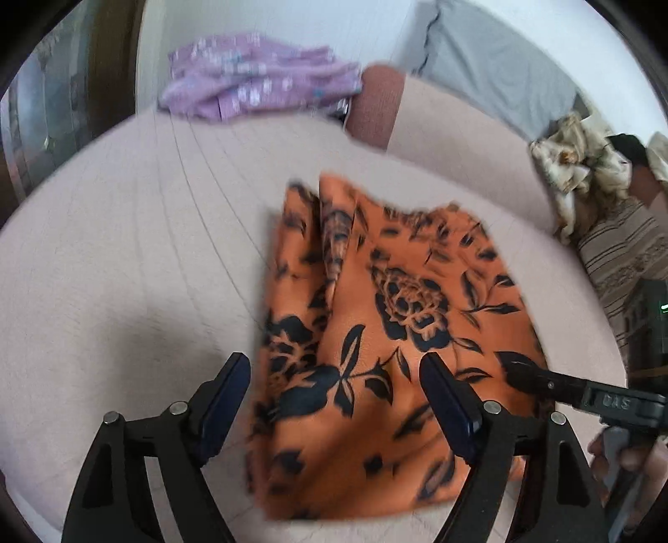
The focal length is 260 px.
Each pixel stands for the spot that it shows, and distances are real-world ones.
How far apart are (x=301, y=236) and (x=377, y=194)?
21.2 centimetres

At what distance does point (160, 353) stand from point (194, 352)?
0.083ft

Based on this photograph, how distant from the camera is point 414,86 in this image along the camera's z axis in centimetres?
44.6

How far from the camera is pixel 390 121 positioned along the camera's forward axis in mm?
474

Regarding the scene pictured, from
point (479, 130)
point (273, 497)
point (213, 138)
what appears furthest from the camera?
point (479, 130)

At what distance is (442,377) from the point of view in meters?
0.09

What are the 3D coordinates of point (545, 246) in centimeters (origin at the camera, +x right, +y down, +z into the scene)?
(55.7, -10.7, 49.3)

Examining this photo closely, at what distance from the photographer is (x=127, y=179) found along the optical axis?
0.23 meters

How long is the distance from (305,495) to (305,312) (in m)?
0.10

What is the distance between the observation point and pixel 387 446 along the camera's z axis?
10.4 centimetres

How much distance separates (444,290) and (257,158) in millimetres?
305

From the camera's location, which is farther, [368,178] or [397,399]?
[368,178]

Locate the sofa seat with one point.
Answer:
[125,251]

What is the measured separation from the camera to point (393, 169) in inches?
17.52

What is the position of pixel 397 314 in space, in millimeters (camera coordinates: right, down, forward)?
(39, 17, 154)

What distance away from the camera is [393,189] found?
379 millimetres

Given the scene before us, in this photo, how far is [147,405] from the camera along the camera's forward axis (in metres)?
0.11

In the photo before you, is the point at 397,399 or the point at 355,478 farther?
the point at 397,399
